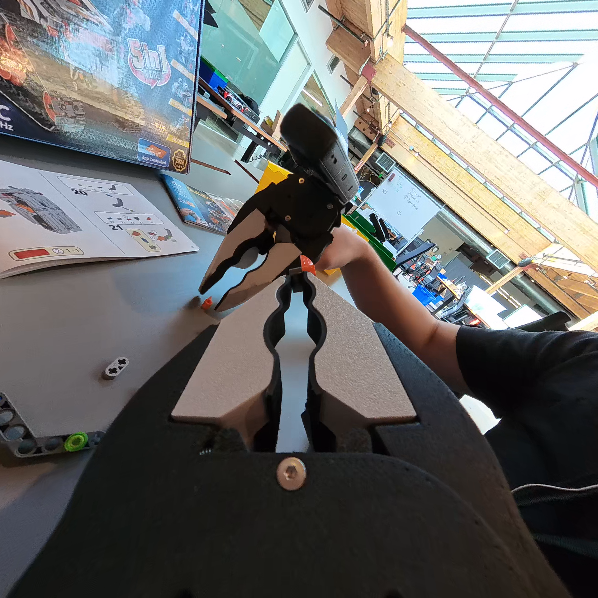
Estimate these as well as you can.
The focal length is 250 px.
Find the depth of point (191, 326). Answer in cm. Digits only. 22.1
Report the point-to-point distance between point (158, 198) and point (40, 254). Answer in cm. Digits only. 20.7
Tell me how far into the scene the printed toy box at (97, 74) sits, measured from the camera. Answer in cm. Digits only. 25.4
